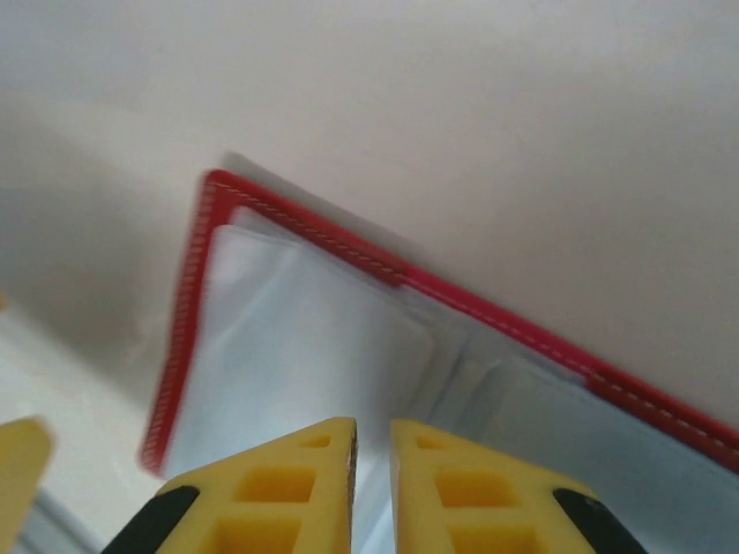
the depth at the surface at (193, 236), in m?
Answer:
About 0.129 m
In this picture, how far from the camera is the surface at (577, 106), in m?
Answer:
About 0.084 m
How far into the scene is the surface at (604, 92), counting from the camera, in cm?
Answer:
About 8.2 cm
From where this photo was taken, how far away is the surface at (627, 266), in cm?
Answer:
About 8.5 cm
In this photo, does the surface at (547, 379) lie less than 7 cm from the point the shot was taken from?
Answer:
No
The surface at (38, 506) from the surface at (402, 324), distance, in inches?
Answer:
About 7.9 in
